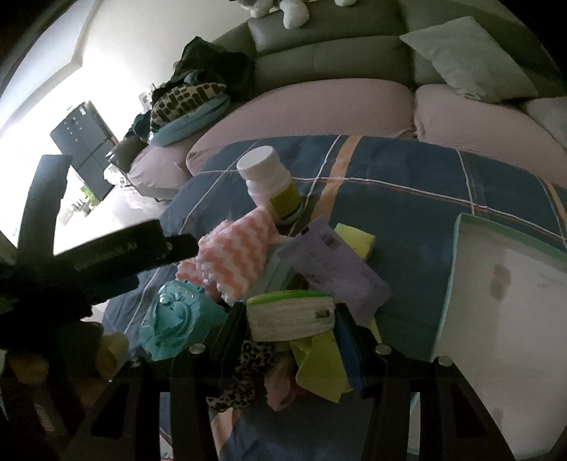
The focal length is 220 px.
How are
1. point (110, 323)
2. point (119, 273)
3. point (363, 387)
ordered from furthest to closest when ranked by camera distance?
point (110, 323) → point (119, 273) → point (363, 387)

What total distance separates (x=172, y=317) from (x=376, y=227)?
0.234m

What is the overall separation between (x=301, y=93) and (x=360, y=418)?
2.853ft

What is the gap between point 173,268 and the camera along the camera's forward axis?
0.313m

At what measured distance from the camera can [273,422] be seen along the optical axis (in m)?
0.157

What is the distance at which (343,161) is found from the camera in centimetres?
32.4

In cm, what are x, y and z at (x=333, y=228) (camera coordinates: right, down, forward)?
(5.7, -2.6, 26.0)

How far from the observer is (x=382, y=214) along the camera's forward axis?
24.8 centimetres

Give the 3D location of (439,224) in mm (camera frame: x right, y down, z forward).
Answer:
(180, -31, 212)

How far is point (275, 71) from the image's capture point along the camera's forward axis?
77.4 centimetres

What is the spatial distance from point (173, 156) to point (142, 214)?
1.950 metres

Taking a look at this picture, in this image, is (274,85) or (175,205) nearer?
(175,205)

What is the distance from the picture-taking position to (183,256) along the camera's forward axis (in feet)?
0.471

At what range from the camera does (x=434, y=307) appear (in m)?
0.170

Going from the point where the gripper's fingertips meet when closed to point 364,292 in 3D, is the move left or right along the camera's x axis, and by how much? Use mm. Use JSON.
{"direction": "right", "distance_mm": 65}

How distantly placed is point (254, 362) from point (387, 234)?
193mm

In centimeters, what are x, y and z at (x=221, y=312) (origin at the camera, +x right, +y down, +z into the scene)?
(-5.7, 5.4, 17.6)

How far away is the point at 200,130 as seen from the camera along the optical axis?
80.0 cm

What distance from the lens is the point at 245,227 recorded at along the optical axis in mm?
203

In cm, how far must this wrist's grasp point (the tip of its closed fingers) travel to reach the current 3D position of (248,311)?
2.9

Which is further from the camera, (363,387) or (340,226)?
(340,226)

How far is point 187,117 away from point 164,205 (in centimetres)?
94.8

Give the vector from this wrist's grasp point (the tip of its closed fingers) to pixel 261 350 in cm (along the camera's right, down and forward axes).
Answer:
(-2.2, 4.6, 3.7)

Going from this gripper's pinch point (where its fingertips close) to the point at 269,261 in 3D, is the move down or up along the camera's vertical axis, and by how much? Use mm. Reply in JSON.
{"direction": "up", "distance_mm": 25}

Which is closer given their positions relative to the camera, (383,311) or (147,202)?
(383,311)

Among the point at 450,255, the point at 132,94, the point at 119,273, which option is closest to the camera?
the point at 119,273

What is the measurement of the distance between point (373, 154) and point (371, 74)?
0.656 metres
